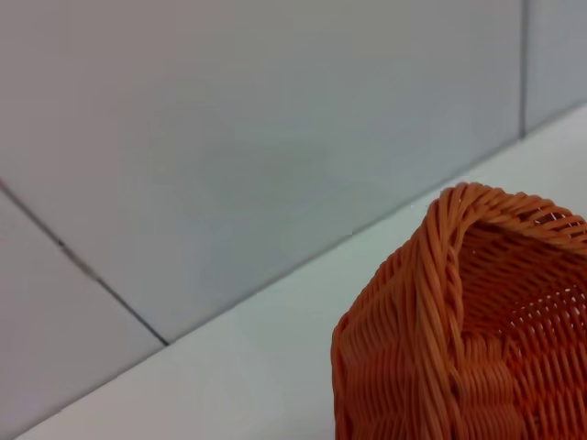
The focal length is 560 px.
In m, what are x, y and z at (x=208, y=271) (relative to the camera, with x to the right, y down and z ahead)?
(-0.071, 0.044, 0.502)

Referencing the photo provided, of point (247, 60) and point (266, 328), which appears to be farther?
point (266, 328)

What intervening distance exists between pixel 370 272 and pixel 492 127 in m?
0.183

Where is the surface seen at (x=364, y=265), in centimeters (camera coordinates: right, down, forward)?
(7.3, 4.1, 53.1)

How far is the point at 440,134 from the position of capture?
0.515m

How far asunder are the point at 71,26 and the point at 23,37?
26 millimetres

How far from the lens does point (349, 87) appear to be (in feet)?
1.413

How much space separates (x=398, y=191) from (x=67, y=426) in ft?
1.255

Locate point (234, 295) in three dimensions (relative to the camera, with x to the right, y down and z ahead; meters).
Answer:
(-0.052, 0.071, 0.544)

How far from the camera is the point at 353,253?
544mm

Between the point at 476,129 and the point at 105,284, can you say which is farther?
the point at 476,129

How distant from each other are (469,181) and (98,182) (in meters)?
0.354

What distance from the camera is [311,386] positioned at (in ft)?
1.547

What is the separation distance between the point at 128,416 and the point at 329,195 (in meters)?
0.270

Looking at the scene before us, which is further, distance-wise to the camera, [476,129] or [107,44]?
[476,129]

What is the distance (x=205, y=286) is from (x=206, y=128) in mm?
172

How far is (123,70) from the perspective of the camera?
1.122 ft

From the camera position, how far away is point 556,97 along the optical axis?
21.60 inches

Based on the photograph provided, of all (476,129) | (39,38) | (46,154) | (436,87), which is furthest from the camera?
(476,129)

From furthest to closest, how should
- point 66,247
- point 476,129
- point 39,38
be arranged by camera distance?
point 476,129, point 66,247, point 39,38

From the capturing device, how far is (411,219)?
1.797ft

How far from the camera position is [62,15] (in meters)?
0.307

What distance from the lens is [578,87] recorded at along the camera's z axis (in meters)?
0.554
